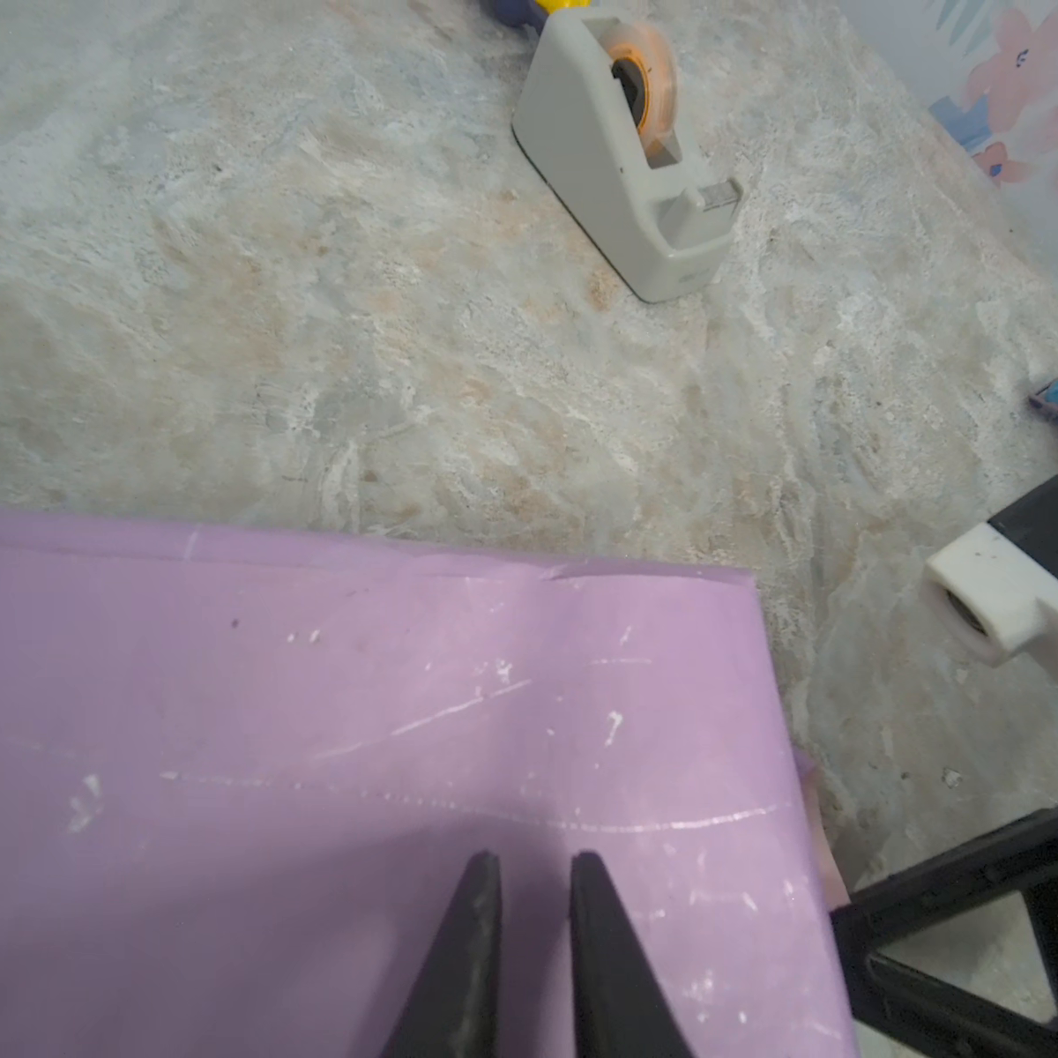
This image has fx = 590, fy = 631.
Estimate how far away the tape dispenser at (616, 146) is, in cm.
25.7
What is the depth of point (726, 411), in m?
0.271
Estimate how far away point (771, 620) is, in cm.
23.6
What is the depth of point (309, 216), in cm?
23.9
